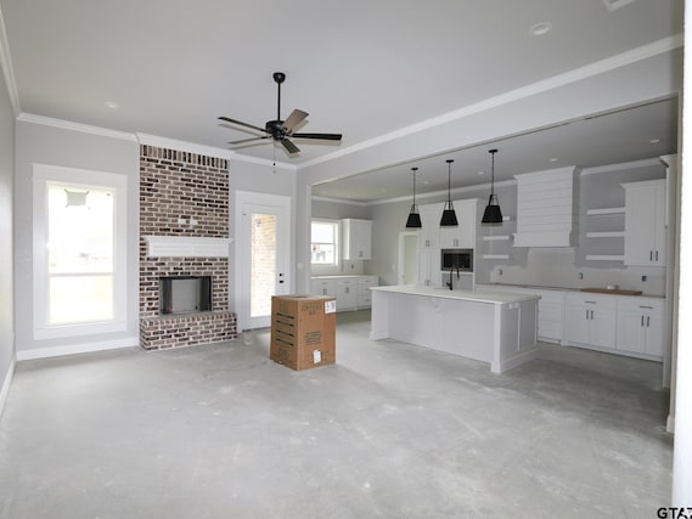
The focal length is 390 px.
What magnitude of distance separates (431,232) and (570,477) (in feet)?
20.4

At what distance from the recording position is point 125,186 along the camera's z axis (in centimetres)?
516

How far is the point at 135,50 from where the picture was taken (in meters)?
3.07

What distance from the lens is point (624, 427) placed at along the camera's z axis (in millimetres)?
3229

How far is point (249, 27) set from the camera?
2.80 meters

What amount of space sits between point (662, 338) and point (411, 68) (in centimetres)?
470

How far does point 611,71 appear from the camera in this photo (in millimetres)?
3294

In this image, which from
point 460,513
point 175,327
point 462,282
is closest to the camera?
point 460,513

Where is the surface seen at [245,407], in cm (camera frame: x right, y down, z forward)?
(-88, 128, 334)

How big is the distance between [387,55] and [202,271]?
13.1 ft

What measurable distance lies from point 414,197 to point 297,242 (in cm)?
344

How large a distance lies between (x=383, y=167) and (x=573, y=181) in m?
3.23

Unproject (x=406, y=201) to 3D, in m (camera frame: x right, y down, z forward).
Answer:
(1.46, -1.42, 9.56)

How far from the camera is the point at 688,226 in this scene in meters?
0.50

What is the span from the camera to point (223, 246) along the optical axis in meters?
5.89

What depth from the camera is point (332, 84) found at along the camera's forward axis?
372cm

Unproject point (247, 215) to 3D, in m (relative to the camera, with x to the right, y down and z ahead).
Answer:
(-1.63, -0.72, 6.34)

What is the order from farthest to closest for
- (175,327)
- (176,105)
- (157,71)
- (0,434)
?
(175,327), (176,105), (157,71), (0,434)

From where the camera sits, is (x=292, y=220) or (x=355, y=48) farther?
(x=292, y=220)

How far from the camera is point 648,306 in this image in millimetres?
5341

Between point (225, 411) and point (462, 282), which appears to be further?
point (462, 282)

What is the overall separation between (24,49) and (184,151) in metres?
2.59

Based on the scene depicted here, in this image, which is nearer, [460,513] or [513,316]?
[460,513]
